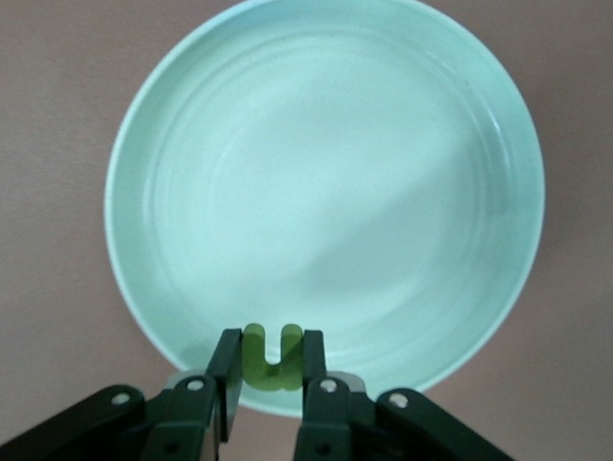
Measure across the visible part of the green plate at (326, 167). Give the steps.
Physical size ≈ 19.3 cm
Edge pixels: (113, 154), (542, 216)
Size in the image = √((542 - 113)² + (216 - 154)²) = 433 px
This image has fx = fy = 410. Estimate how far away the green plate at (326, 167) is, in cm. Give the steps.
Distance = focal length · physical size / size in the image = 410 · 19.3 / 433 = 18.3 cm
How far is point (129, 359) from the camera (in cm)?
21.9
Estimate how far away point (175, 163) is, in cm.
19.3
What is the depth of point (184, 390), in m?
0.116
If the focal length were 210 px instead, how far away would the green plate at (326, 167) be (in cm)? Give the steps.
Distance = focal length · physical size / size in the image = 210 · 19.3 / 433 = 9.4 cm
